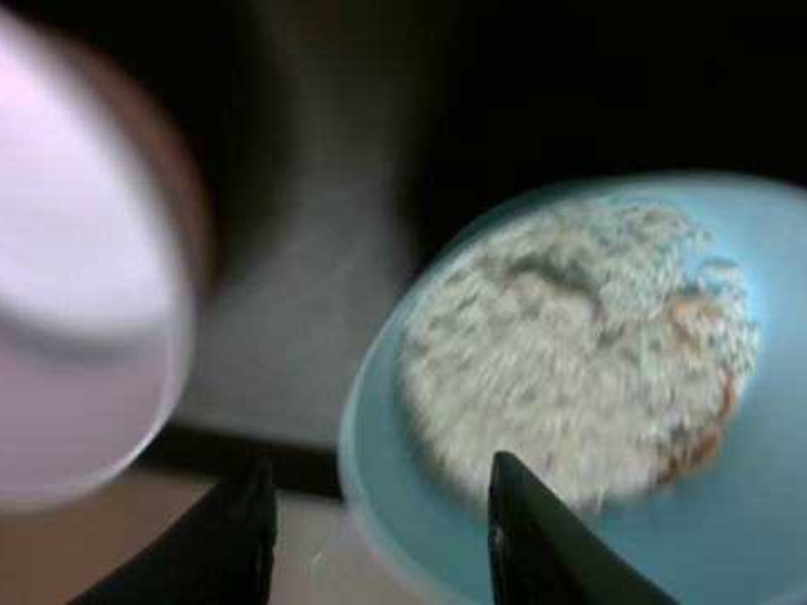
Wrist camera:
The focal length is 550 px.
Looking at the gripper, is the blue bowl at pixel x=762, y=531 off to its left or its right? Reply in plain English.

To grasp the blue bowl at pixel x=762, y=531, the jaws have to slide right.

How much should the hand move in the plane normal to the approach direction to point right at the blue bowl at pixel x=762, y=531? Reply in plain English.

In the end effector's frame, pointing the fingers straight at the blue bowl at pixel x=762, y=531 calls for a shift of 3.5 inches to the right and 1.2 inches down.

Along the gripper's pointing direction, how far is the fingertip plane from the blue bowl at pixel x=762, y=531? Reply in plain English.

The approach-axis offset between the TCP and the blue bowl at pixel x=762, y=531 is 0.8 inches.

